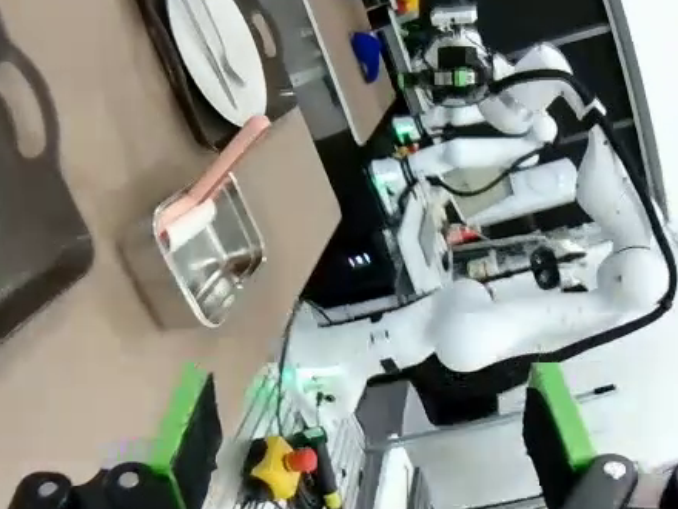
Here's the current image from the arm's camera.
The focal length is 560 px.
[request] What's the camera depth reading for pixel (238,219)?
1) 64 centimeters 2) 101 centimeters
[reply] 1
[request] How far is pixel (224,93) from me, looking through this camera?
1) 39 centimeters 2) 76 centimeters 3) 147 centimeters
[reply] 2
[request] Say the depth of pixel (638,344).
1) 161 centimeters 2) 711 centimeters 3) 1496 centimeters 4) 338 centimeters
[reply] 4
